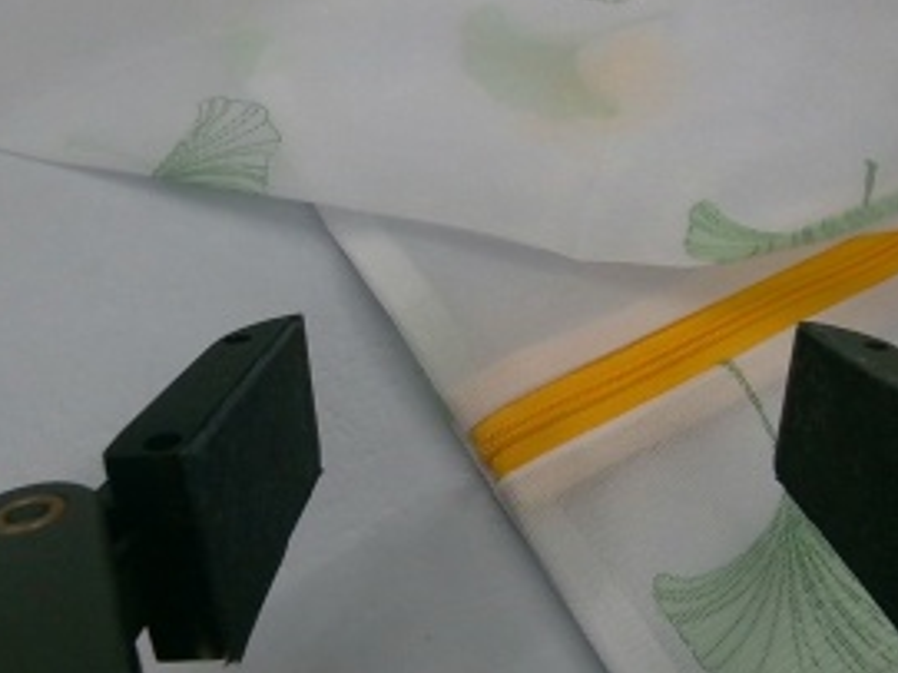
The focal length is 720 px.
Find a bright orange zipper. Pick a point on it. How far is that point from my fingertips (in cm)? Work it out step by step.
Where the fingertips would meet: at (532, 353), depth ≈ 10.8 cm
Bright orange zipper: at (724, 326), depth ≈ 15.4 cm
Ahead = object depth − fingertip depth = 15.4 − 10.8 = 4.6 cm
Right of the fingertips ≈ 4.3 cm
Down from the fingertips ≈ -0.8 cm
Total distance = √(ahead² + right² + down²) = √(4.6² + 4.3² + (-0.8)²) = 6.3 cm
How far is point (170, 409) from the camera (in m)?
0.077
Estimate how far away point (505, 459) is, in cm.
13.8
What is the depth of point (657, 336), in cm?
15.2
